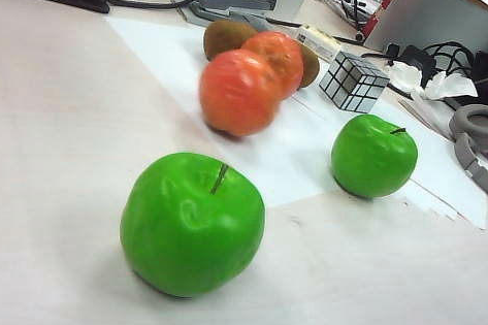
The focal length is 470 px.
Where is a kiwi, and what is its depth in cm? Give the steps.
Location: (224, 35)
Endpoints: (203, 44), (248, 24)
Apparent size = sqrt((248 - 203)^2 + (44 - 24)^2) = 49 px
Physical size: about 5.8 cm
Depth = focal length * physical size / apparent size = 470 * 5.8 / 49 = 55.6 cm
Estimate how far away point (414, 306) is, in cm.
37.0
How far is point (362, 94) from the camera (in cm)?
63.1
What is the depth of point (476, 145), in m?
0.72
